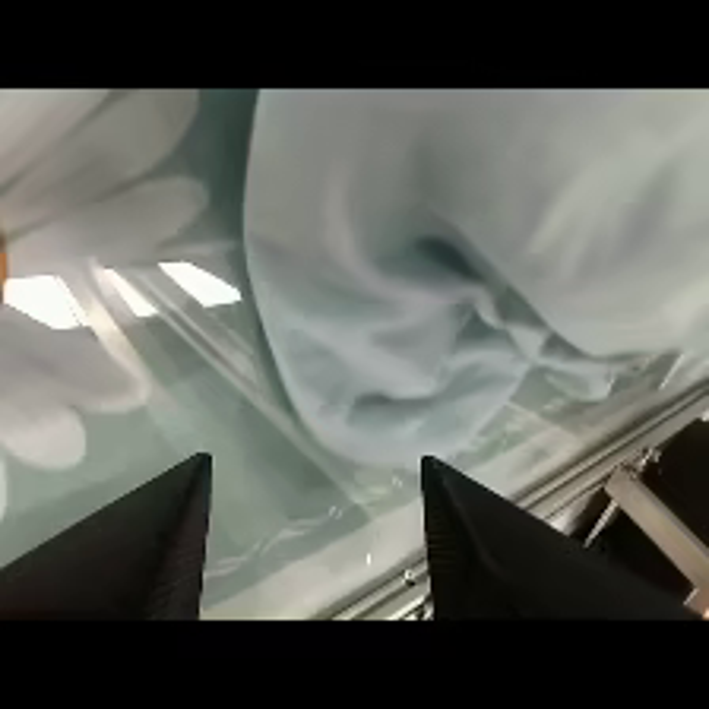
| d(point x=368, y=422, point x=618, y=188) (centimetres) | 14.1 |
| estimated depth of point x=583, y=520 (centimetres) | 59.7 |
| straight-line distance point x=26, y=125 to point x=669, y=128 (centimetres) | 26.4 |
